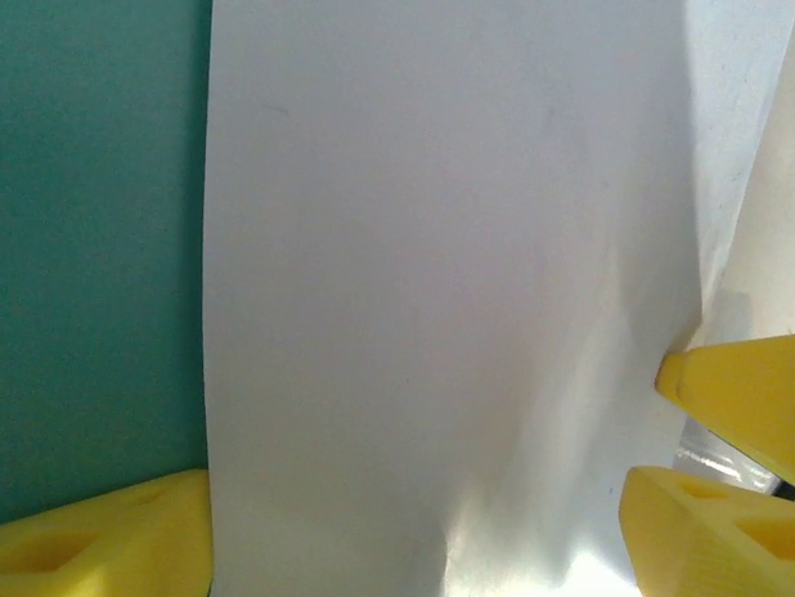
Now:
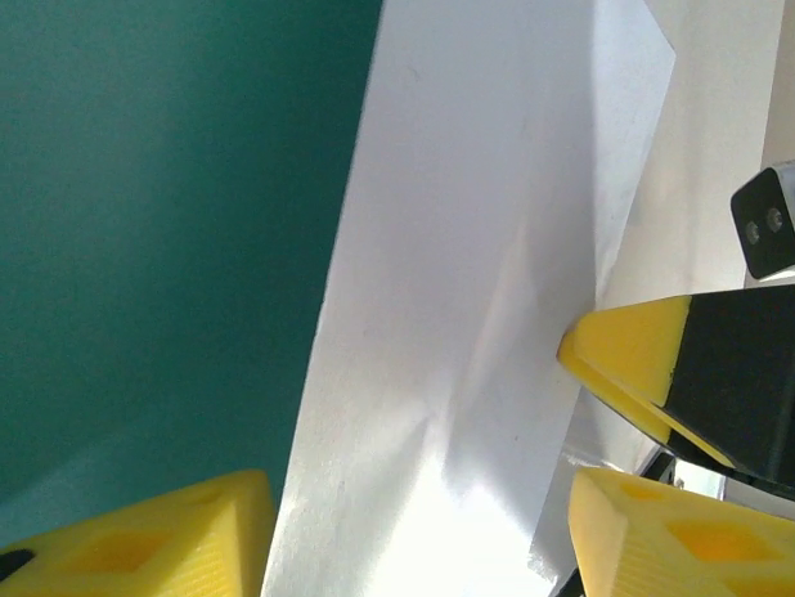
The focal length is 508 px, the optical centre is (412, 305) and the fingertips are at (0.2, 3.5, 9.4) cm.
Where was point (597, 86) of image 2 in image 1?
[694, 40]
